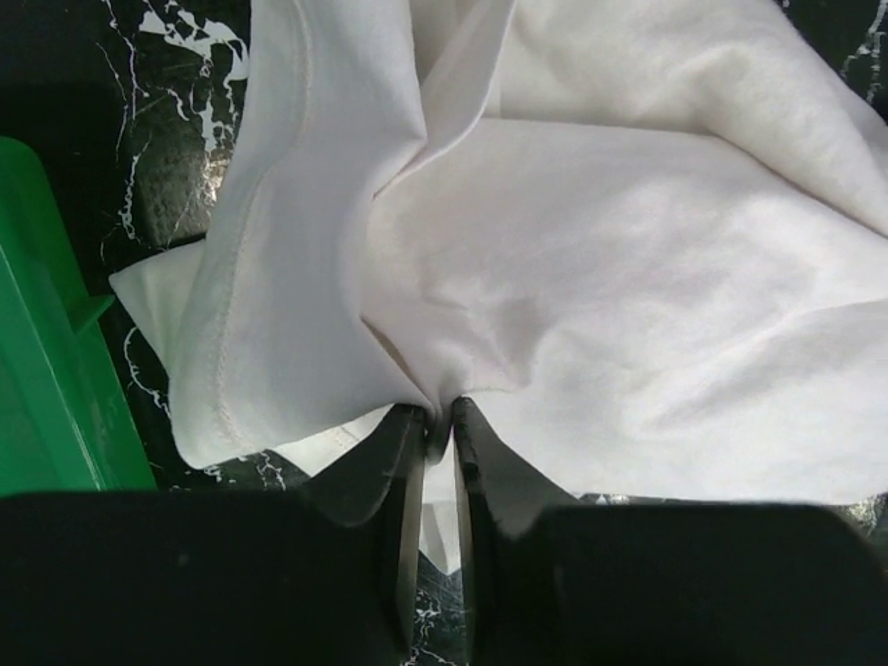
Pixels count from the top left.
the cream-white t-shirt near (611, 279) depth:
18.2 cm.
